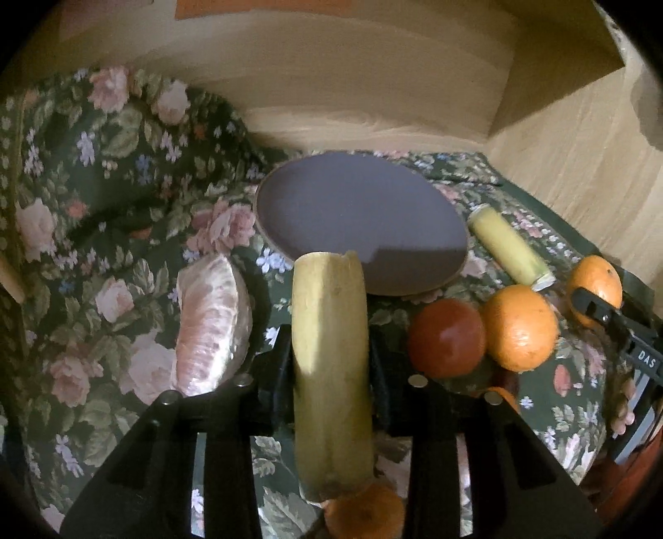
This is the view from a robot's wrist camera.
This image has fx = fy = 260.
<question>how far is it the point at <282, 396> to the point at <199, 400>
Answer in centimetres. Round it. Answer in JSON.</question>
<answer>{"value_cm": 3}</answer>
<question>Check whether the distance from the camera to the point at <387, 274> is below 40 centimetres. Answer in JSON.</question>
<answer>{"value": true}</answer>
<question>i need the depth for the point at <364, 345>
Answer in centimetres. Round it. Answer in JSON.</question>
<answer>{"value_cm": 10}</answer>
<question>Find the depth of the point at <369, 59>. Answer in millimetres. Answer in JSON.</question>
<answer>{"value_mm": 247}</answer>
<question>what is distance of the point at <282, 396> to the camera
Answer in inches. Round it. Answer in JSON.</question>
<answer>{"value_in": 3}</answer>
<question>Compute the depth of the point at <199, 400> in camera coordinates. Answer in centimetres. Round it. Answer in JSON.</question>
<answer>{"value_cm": 7}</answer>
